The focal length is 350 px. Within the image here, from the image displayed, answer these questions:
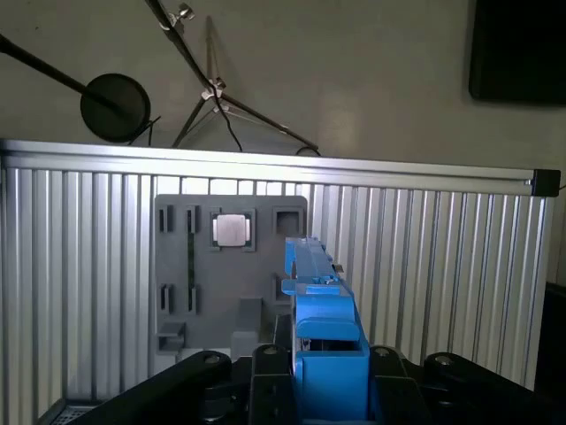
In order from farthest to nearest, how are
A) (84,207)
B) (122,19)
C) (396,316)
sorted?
1. (122,19)
2. (396,316)
3. (84,207)

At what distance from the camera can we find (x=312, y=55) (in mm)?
1286

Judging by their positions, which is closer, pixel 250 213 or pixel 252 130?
pixel 250 213

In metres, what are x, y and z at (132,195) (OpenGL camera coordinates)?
(-0.204, 0.030, -0.475)

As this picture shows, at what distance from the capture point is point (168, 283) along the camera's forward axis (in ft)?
1.56

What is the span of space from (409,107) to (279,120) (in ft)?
1.63

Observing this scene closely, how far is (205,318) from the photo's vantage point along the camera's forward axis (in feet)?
1.59

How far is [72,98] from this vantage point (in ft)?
4.03

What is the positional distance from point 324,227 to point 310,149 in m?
0.83

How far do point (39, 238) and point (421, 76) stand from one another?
1331mm

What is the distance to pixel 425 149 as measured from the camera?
52.22 inches

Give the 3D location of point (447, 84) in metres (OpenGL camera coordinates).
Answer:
(0.628, 0.507, -1.326)

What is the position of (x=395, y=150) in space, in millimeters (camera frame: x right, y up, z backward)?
(427, 250, -1319)

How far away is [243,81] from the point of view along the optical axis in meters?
1.27

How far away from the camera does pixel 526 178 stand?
50.0 centimetres

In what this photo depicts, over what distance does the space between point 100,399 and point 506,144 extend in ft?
4.96

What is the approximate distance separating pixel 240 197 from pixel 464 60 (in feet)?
4.18

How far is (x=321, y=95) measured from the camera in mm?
1291

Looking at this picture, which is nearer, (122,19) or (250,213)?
(250,213)

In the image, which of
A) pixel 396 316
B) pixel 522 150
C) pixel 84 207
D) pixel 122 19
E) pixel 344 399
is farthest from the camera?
pixel 522 150

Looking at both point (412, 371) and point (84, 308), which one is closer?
point (412, 371)

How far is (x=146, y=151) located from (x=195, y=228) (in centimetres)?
12.5

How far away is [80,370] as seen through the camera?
18.89 inches
